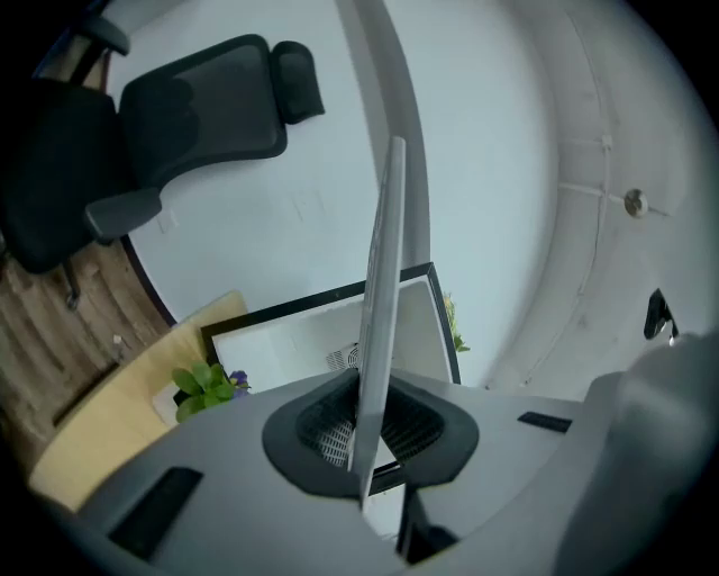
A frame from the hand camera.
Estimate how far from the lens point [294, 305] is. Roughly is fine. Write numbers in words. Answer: Twenty-six centimetres.
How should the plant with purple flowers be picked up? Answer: Hold it gently by its pot or base so the leaves and flowers aren't crushed.
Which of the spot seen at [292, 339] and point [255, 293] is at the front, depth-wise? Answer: The spot seen at [292, 339].
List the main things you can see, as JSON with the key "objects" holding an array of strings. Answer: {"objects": ["black office chair", "plant with green leaves and purple flowers", "light wooden surface", "black-framed white panel", "white wall", "brown floor", "grey gripper"]}
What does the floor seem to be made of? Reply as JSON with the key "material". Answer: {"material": "wood or wood-look planks"}
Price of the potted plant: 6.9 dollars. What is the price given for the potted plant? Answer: 6.9 dollars
